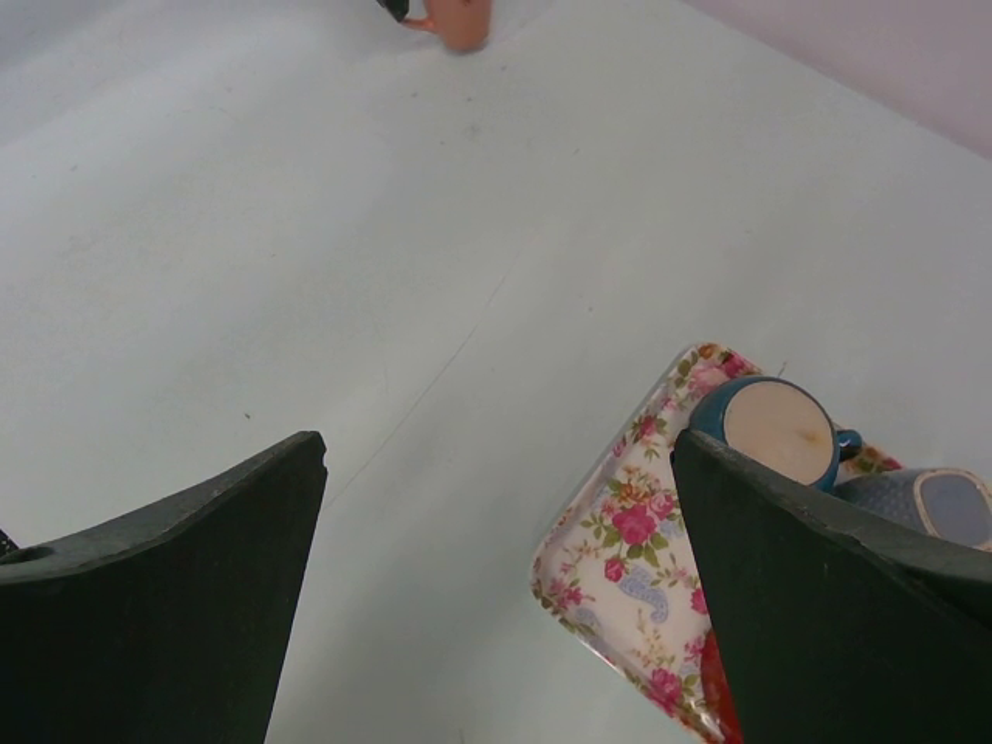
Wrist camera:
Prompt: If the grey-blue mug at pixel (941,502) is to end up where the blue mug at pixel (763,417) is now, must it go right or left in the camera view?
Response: left

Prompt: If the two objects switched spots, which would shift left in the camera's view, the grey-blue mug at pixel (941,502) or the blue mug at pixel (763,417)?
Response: the grey-blue mug

